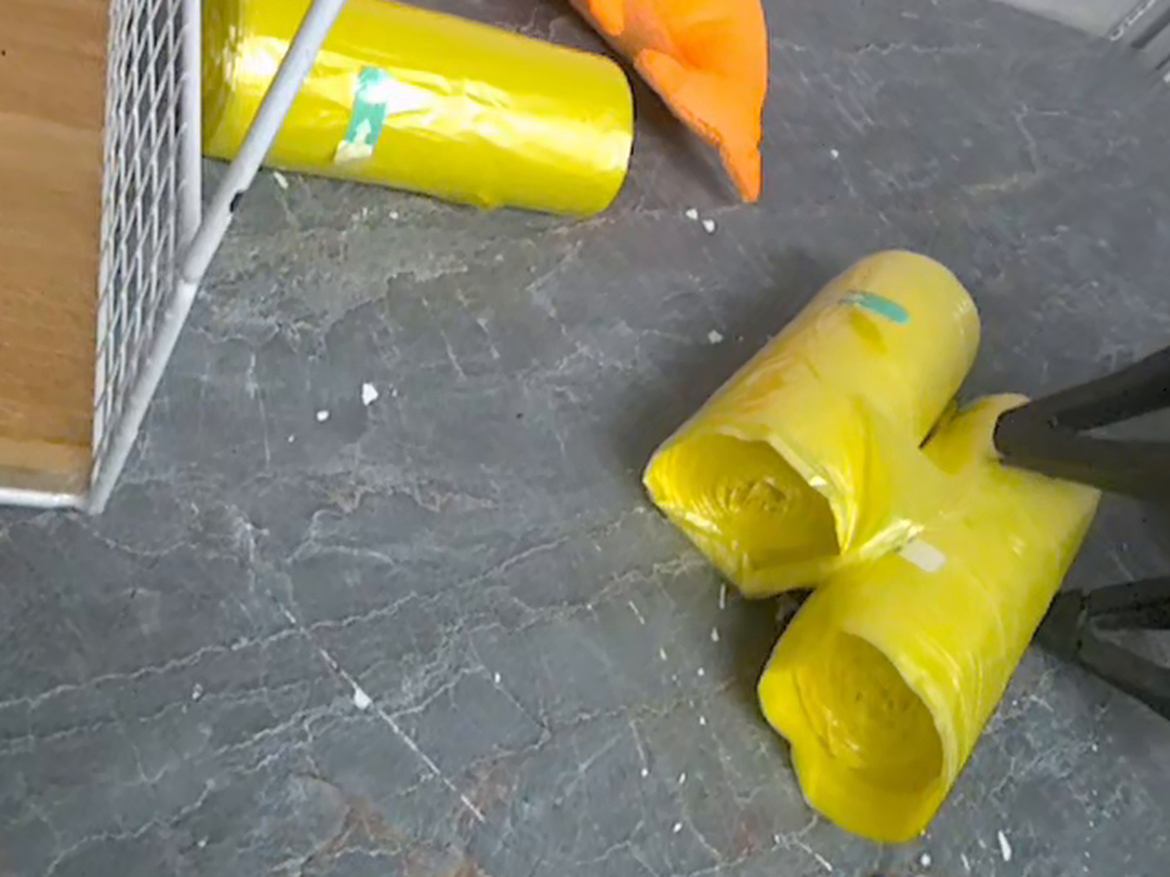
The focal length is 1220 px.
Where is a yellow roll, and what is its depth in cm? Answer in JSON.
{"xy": [790, 473], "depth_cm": 31.9}
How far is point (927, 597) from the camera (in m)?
0.297
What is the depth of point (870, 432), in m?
0.323
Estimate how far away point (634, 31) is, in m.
0.445
